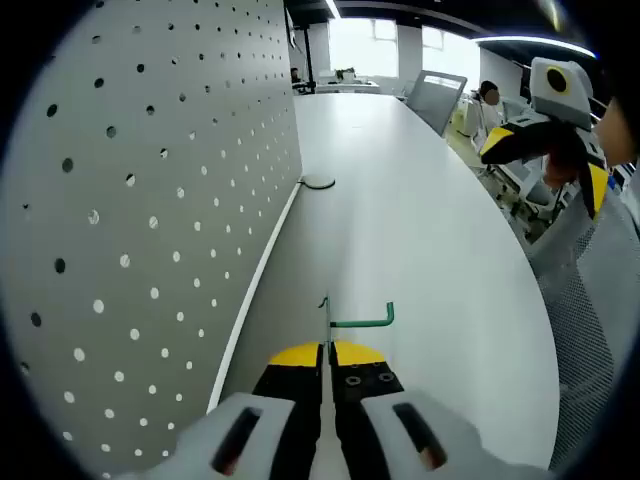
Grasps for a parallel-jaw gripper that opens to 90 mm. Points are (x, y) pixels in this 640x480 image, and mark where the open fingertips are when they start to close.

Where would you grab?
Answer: [[357, 313], [362, 343]]

